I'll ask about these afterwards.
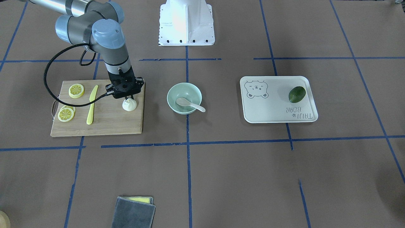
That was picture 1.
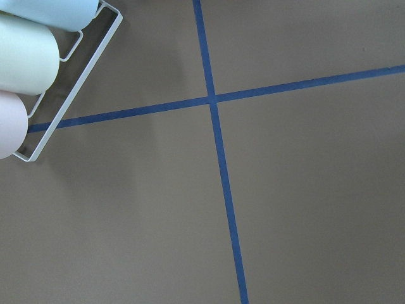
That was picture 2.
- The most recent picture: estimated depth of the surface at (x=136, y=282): 15.4 inches.
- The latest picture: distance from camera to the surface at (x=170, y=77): 15.3 inches.
